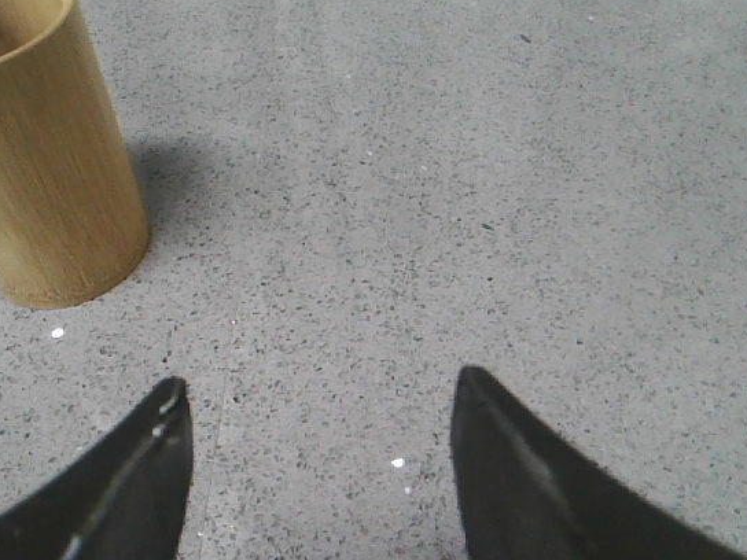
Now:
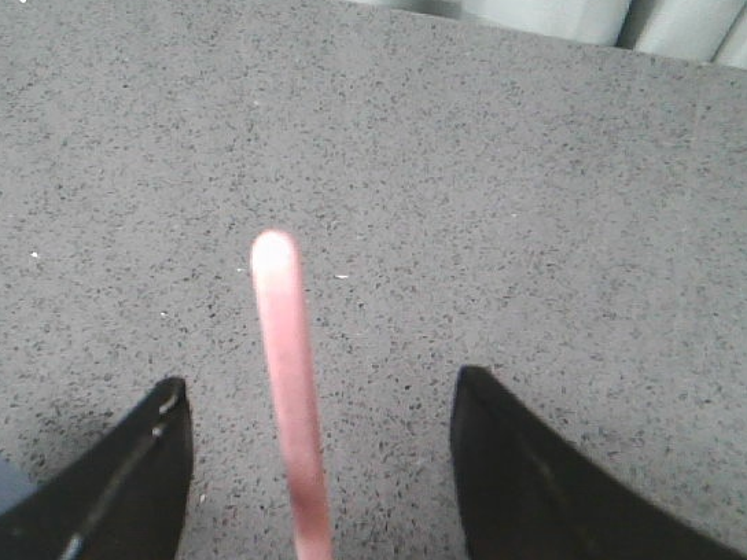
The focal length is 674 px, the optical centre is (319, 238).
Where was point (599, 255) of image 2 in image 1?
[228, 8]
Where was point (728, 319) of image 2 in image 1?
[310, 22]
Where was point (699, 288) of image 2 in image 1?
[292, 12]
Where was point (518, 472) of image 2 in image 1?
on the gripper
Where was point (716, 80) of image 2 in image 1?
out of view
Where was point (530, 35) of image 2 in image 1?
out of view
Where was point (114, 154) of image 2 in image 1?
out of view
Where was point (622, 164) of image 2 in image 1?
out of view
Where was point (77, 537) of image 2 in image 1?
on the gripper
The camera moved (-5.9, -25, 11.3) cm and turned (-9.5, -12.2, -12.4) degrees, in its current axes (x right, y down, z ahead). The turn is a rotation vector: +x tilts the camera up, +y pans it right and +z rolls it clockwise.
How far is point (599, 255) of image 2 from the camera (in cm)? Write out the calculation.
In image 1: (228, 8)
Lens distortion: small
Corrected for the turn = (228, 8) rotated by (9.5, 12.2, 12.4) degrees = (438, -125)
Parallax in y = -125 − 255 = -380 px
Pixels from centre = -125 − 238 = -363 px
Depth = (focal length × move down − pixels from centre × move ahead) ÷ parallax = (674 × (-25) − (-363) × 11.3) ÷ (-380) = (-16850 − (-4101.9)) ÷ (-380) = -12748.1 ÷ (-380) = 33.5 cm
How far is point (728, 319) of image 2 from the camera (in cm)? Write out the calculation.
In image 1: (310, 22)
Lens distortion: small
Corrected for the turn = (310, 22) rotated by (9.5, 12.2, 12.4) degrees = (524, -97)
Parallax in y = -97 − 319 = -416 px
Pixels from centre = -97 − 238 = -335 px
Depth = (focal length × move down − pixels from centre × move ahead) ÷ parallax = (674 × (-25) − (-335) × 11.3) ÷ (-416) = (-16850 − (-3785.5)) ÷ (-416) = -13064.5 ÷ (-416) = 31.4 cm
